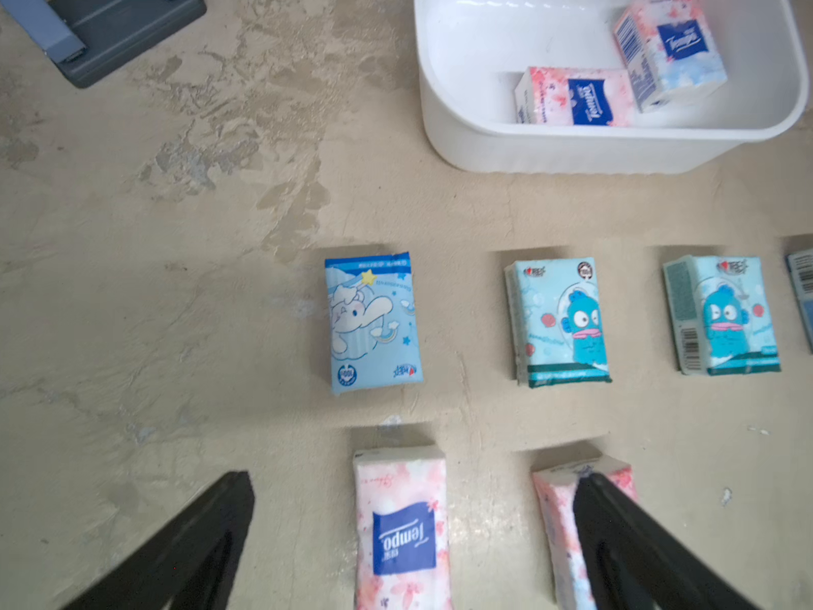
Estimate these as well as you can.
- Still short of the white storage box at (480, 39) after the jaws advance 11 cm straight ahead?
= Yes
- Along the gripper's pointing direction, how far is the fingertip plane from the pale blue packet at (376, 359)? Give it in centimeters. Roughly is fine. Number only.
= 9
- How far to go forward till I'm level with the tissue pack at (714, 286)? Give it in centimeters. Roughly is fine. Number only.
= 13
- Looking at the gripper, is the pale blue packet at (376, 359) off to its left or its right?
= left
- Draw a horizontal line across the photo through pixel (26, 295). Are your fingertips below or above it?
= Below
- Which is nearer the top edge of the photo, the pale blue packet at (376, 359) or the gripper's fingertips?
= The pale blue packet at (376, 359)
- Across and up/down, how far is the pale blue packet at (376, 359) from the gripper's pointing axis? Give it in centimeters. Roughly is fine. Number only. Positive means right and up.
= -2, -3
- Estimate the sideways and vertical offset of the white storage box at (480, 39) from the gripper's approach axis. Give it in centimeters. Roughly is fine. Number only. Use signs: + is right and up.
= 5, 13
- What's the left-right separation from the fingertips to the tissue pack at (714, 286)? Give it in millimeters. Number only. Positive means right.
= 190
